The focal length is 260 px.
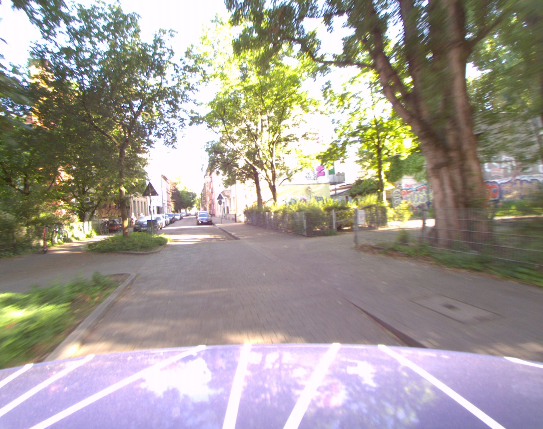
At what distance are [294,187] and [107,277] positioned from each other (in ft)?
84.0

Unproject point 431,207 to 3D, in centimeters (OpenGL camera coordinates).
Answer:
(413, 19, -725)

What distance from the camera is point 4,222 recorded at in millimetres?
9604

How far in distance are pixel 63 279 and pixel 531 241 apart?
9.64 metres

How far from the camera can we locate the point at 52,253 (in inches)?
440

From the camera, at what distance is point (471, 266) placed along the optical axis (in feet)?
16.7

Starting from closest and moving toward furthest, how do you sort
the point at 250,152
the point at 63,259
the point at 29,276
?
the point at 29,276 < the point at 63,259 < the point at 250,152

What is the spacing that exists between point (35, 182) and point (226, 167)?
13.8 metres

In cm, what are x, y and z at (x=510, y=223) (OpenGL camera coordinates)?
(382, -14, -459)

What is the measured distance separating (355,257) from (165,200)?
61278mm

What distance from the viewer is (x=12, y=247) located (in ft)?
32.6

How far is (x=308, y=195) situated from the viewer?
31144 millimetres

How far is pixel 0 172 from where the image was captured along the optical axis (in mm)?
14242

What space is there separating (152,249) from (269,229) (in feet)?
28.3

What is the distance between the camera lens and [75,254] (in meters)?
10.8

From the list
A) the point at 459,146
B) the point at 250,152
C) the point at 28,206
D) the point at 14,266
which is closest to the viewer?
the point at 459,146

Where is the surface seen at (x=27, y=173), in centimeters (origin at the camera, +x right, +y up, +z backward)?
(-1368, 229, -1347)

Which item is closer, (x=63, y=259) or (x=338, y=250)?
(x=338, y=250)

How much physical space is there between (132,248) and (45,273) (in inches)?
120

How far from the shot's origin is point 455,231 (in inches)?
248

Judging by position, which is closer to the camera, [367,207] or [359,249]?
[359,249]

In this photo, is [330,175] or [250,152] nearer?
[250,152]

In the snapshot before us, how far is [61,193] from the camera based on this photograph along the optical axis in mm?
16705
